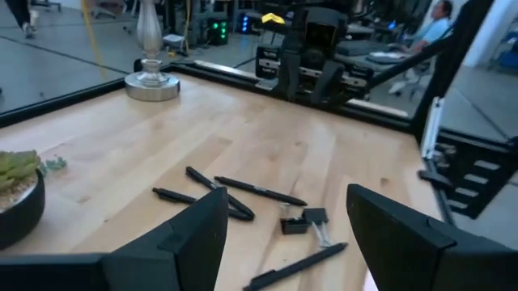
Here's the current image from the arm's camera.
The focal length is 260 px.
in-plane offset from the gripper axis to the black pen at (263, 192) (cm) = left by 0.8 / down by 13.8
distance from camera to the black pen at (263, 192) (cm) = 38.6
